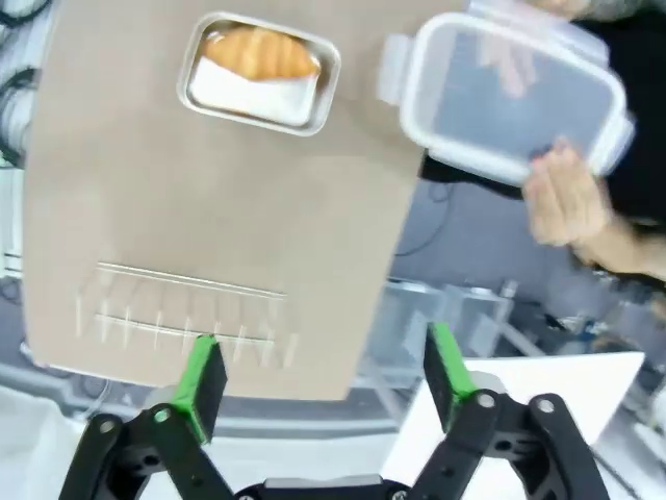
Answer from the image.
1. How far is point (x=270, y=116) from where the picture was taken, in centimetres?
around 48.7 cm
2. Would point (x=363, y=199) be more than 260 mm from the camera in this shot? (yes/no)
yes
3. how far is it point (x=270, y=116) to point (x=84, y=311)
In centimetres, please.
around 40.7 cm
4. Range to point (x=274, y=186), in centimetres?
around 52.4 cm
